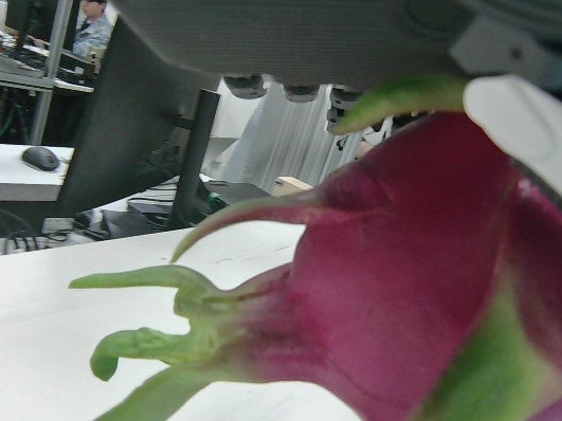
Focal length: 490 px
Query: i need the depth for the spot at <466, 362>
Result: approx. 10.1 centimeters
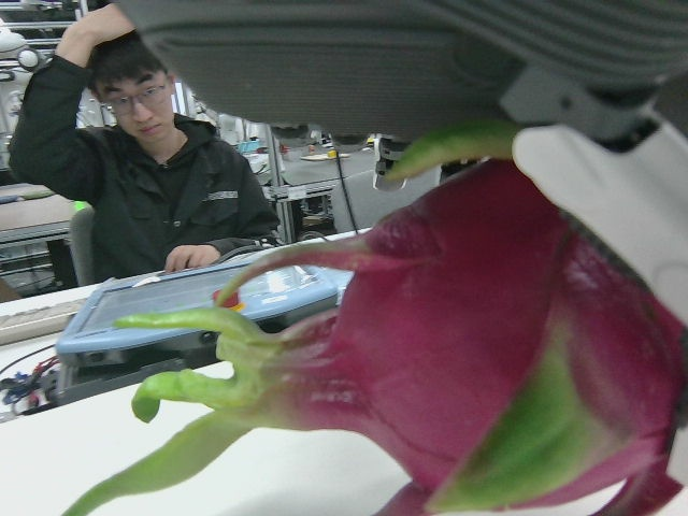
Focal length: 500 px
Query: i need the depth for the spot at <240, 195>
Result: approx. 127.2 centimeters
